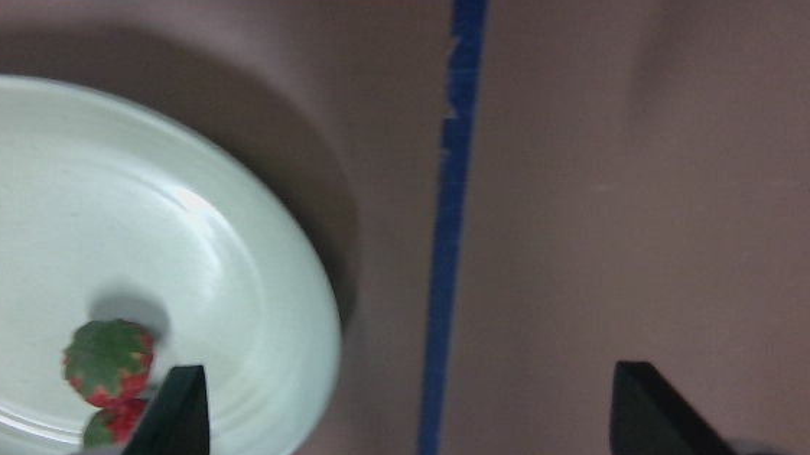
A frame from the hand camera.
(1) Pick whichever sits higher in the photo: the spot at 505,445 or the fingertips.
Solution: The fingertips
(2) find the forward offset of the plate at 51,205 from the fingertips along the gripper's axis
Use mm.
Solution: 74 mm
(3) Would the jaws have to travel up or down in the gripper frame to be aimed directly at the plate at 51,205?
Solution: Up
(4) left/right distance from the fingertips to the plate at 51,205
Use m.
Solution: Left: 0.117 m
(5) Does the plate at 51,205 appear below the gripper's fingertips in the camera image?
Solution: No
